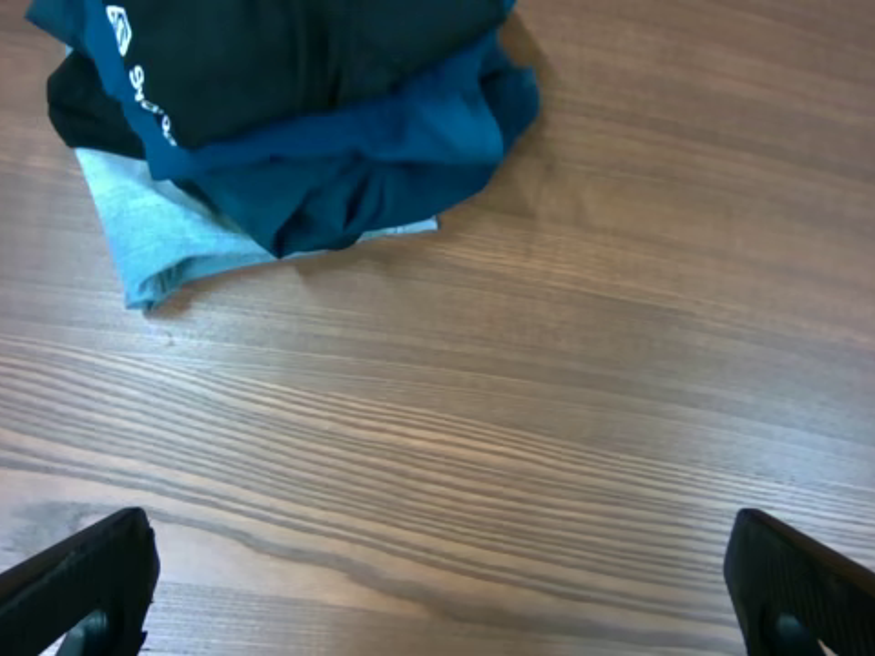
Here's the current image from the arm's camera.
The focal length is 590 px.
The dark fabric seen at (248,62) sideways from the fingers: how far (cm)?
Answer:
Should be 10.2 centimetres to the left.
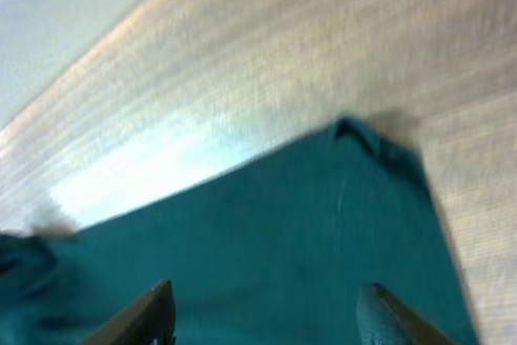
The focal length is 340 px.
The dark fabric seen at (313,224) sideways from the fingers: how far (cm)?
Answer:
Should be 2.8 centimetres to the right.
